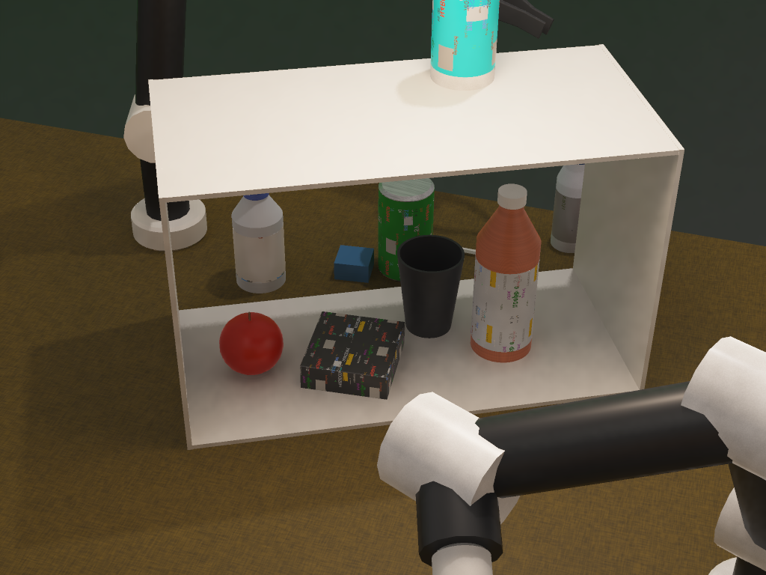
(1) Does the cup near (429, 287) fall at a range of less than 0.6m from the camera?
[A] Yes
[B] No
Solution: B
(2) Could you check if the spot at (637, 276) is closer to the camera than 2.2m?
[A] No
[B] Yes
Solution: B
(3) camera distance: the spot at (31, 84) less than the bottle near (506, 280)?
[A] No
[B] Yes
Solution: A
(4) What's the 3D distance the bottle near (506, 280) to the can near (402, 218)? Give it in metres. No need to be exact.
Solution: 0.2m
